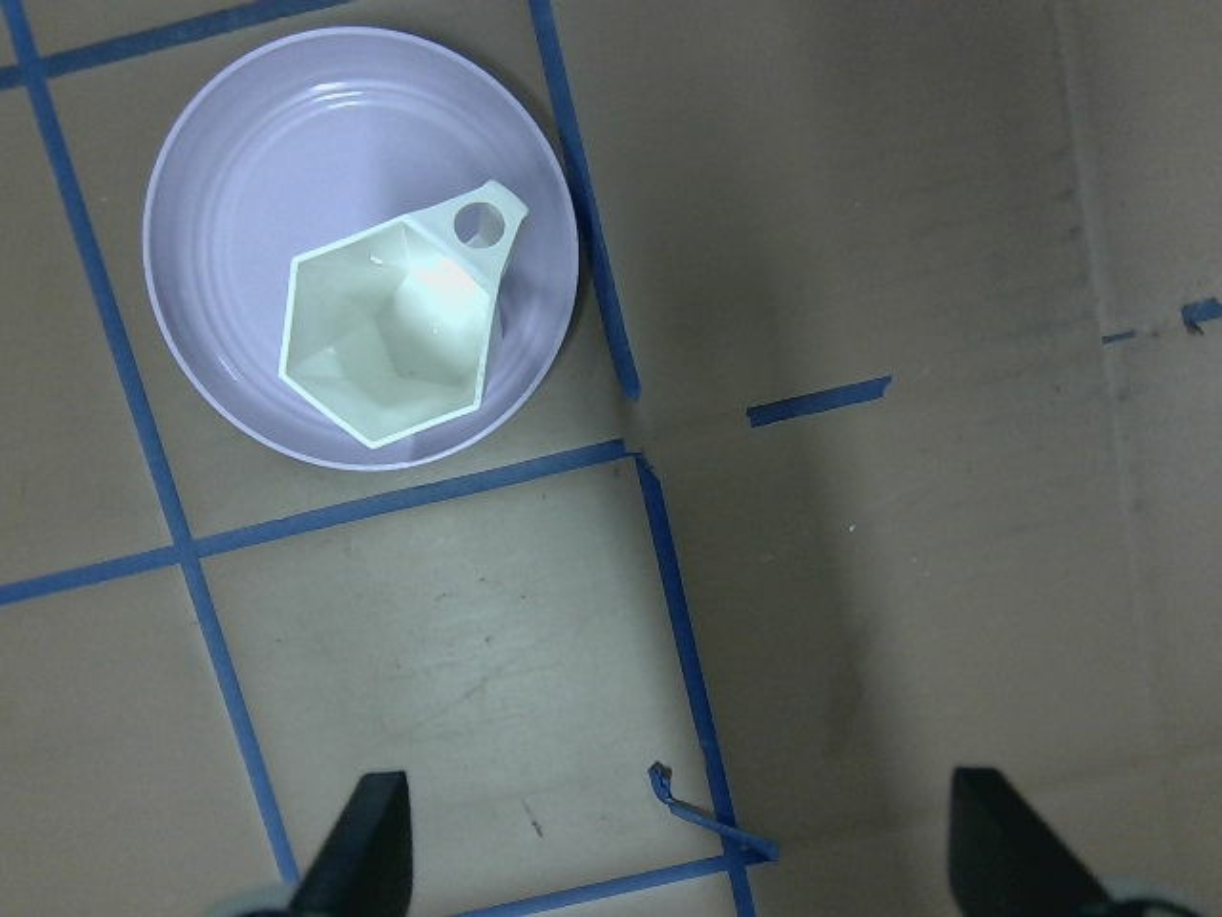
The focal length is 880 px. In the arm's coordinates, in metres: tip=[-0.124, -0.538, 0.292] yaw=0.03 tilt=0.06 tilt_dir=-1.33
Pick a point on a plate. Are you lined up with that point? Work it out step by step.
Plate: pixel (333, 132)
Spot straight below the gripper: (633, 480)
Offset right in the picture ≈ -0.140 m
Offset up in the picture ≈ 0.170 m
Picture right, in the arm's axes = (cos(yaw), sin(yaw)) = (cos(0.03), sin(0.03)) = (1.000, 0.030)
Picture up, in the arm's axes = (-sin(yaw), cos(yaw)) = (-0.030, 1.000)
Move = offset right · picture right + offset up · picture up = -0.140 · (1.000, 0.030) + 0.170 · (-0.030, 1.000) = (-0.145, 0.166) m
Target = tip + move = (-0.124, -0.538) + (-0.145, 0.166) = (-0.269, -0.372) m
Distance to move = √((-0.145)² + 0.166²) = 0.220 m
Lined up (within 0.02 m)? 0.220 ≥ 0.02, so no
